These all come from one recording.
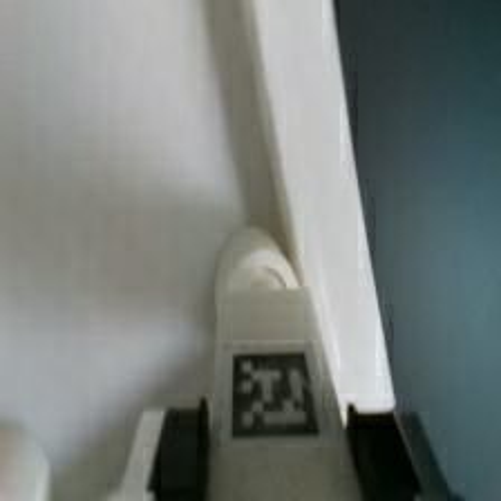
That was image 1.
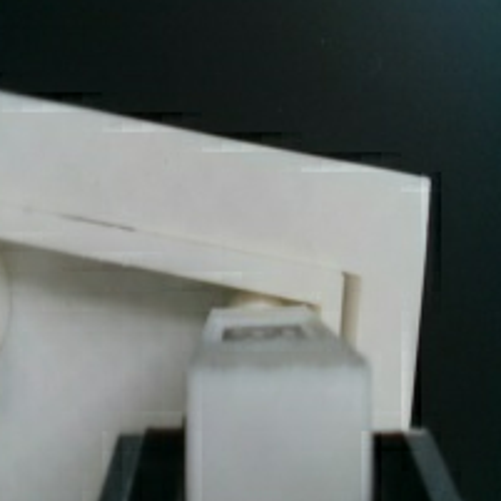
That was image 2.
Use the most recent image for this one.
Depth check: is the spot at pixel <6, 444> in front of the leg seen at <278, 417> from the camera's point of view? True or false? false
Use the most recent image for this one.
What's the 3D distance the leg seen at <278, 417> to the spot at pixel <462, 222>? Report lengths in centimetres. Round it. Somewhere around 12 centimeters.
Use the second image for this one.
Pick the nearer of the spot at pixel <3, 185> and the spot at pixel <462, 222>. The spot at pixel <3, 185>, it seems.
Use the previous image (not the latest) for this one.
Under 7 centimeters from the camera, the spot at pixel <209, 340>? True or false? false
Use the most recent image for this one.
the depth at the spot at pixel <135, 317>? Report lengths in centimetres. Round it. The depth is 15 centimeters.
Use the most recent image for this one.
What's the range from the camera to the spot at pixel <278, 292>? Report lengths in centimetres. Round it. Looks like 13 centimeters.
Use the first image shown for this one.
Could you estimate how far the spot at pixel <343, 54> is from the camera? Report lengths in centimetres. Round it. 16 centimeters or so.
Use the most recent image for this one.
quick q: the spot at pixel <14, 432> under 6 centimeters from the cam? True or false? false
